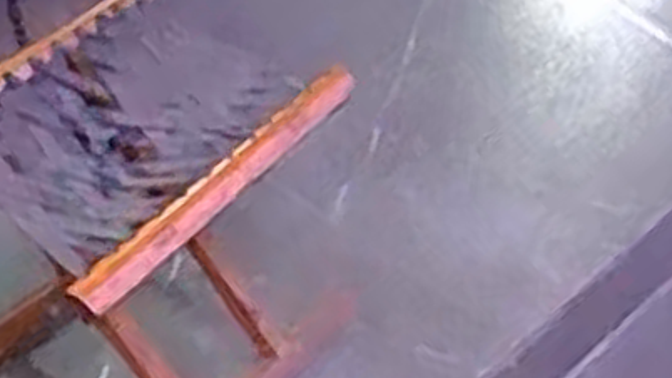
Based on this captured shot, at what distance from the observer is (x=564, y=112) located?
1.440 metres

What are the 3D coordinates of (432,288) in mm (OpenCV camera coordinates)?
(97, 100, 1186)

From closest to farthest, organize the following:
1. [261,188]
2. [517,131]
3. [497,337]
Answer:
[497,337]
[261,188]
[517,131]

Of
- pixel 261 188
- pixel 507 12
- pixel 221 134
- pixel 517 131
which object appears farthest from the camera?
pixel 507 12

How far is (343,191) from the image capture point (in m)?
1.308

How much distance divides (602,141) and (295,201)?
38.8 cm

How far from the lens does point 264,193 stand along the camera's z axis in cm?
127.0

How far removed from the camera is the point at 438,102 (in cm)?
143.2

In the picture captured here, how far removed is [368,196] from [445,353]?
0.250 meters

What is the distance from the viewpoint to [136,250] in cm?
82.2

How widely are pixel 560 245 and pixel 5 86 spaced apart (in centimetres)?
59.8

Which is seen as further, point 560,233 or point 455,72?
point 455,72

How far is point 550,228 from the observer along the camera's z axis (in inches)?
50.08

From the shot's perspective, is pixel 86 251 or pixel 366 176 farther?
pixel 366 176

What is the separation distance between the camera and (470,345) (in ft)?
3.708

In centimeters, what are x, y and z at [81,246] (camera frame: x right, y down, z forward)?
(-17.5, 4.0, 82.6)

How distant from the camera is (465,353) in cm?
112.1

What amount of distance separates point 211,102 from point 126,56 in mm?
94

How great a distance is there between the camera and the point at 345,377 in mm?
1081

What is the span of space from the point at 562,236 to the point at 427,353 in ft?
0.785

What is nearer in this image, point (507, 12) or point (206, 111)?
point (206, 111)

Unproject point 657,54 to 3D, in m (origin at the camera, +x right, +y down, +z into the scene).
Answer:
(0.416, -0.174, 1.513)

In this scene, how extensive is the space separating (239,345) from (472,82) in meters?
0.474
